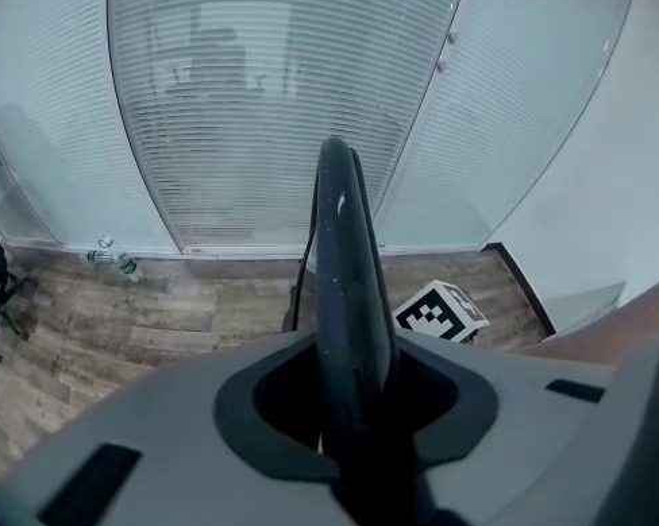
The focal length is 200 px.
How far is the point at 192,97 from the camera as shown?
499 millimetres

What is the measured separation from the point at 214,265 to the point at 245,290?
0.880ft

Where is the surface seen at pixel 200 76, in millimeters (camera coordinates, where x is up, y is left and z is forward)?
(580, 443, 446)

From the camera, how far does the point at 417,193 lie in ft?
3.234

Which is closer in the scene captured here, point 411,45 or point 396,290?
point 411,45

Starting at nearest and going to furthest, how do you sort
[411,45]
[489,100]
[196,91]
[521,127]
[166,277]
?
[411,45] < [196,91] < [489,100] < [521,127] < [166,277]

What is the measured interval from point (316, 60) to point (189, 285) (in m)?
1.250

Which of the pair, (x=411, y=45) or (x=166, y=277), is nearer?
(x=411, y=45)

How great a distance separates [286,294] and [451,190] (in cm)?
111.9

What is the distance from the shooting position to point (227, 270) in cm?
119.1

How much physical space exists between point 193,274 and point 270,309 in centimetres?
51.4

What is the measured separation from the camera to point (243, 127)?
62.7 centimetres

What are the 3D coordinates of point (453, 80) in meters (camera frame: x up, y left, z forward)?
(0.674, -0.453, 0.494)

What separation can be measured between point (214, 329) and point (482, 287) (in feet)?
6.169

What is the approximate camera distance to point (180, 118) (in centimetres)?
54.7

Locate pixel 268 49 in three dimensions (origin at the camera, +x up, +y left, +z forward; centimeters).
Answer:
(63.6, 21.0, 41.5)

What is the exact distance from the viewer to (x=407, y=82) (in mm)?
526

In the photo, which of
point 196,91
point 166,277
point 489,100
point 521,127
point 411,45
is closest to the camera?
point 411,45

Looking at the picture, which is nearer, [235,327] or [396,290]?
[235,327]

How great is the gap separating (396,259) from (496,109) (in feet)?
3.584

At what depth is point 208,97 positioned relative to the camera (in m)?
0.512

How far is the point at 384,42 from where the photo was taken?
1.348 ft

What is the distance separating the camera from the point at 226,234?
3.574 feet
